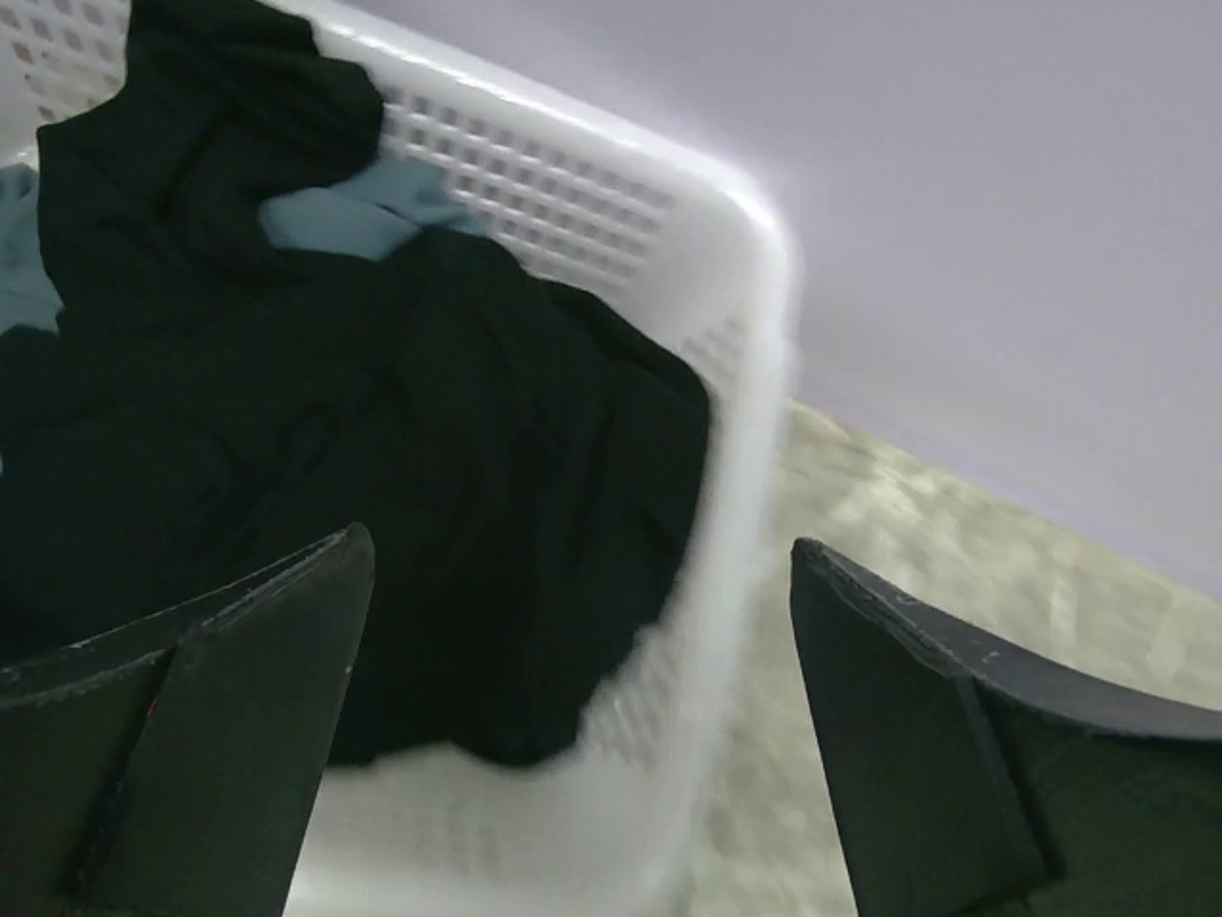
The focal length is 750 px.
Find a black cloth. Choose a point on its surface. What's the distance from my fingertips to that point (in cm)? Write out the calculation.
Where the fingertips would meet: pixel (578, 552), depth ~ 14.9 cm
Black cloth: pixel (235, 400), depth ~ 22.3 cm
Ahead = object depth - fingertip depth = 22.3 - 14.9 = 7.4 cm
Right of the fingertips ~ -10.6 cm
Down from the fingertips ~ -3.7 cm
Distance = sqrt(ahead**2 + right**2 + down**2) = sqrt(7.4**2 + (-10.6)**2 + (-3.7)**2) = 13.4 cm
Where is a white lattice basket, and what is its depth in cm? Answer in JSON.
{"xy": [608, 209], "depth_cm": 29.0}
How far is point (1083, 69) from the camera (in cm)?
19.6
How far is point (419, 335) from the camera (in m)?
0.23
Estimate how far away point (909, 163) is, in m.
0.24
